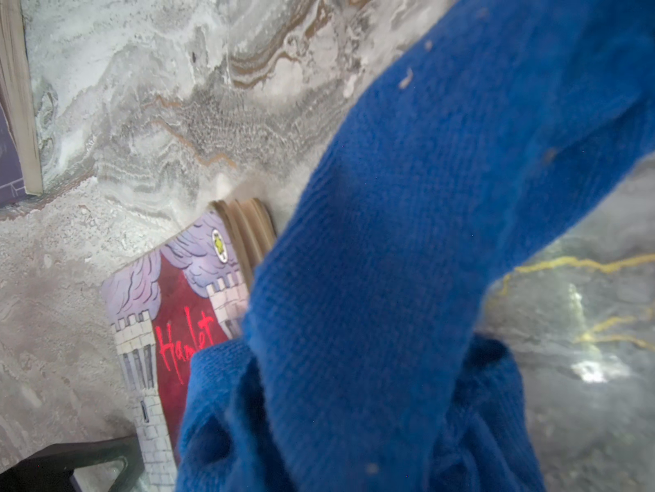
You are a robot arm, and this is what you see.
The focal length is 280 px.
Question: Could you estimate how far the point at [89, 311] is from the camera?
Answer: 19.1 cm

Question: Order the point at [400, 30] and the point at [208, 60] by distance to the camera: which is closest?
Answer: the point at [400, 30]

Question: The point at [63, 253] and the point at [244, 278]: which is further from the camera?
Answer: the point at [63, 253]

